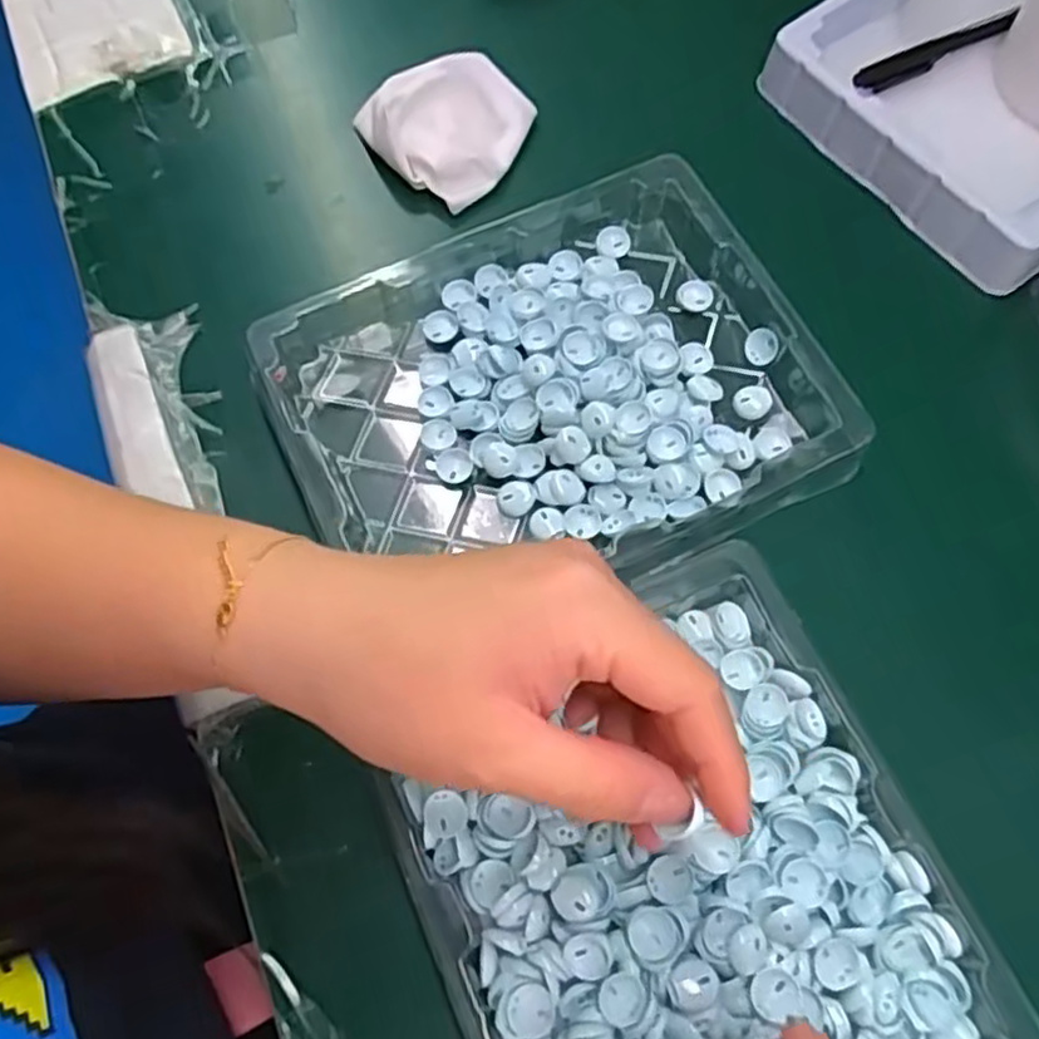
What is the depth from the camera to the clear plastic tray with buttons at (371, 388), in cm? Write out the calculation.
Opposite edges: (305, 509), (790, 303)
True size across the line of sight ≈ 22.9 cm
Apparent size = √((790 − 305)² + (509 − 303)²) = 527 px
Focal length ≈ 860 px
Distance = focal length × true size ÷ apparent size = 860 × 22.9 ÷ 527 = 37.4 cm
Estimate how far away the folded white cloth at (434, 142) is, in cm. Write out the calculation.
Opposite edges: (385, 80), (494, 189)
True size across the line of sight ≈ 7.6 cm
Apparent size = √((494 − 385)² + (189 − 80)²) = 154 px
Distance = focal length × true size ÷ apparent size = 860 × 7.6 ÷ 154 = 42.4 cm
